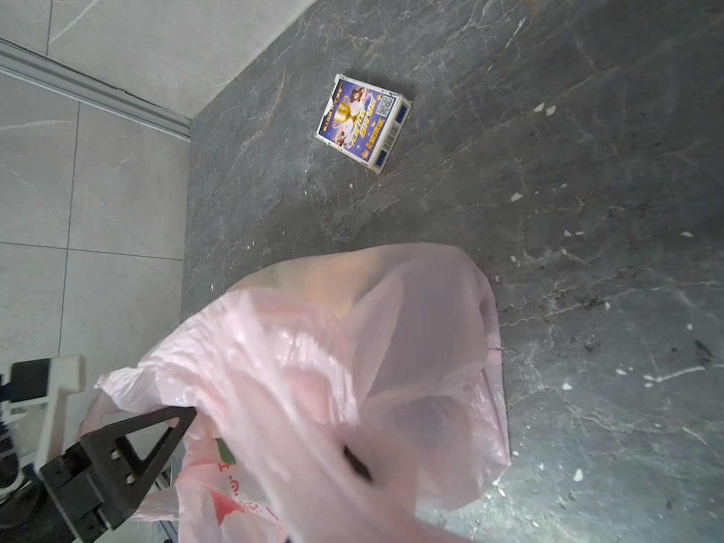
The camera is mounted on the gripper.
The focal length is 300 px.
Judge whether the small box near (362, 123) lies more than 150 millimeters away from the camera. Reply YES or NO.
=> YES
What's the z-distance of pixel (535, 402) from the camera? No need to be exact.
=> The camera is 196 millimeters from pixel (535, 402).
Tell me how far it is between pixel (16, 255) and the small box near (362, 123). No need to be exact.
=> I'd say 629 millimeters.
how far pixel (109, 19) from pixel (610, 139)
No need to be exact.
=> Close to 620 millimeters.
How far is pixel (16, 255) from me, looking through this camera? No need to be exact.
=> I'd say 478 millimeters.
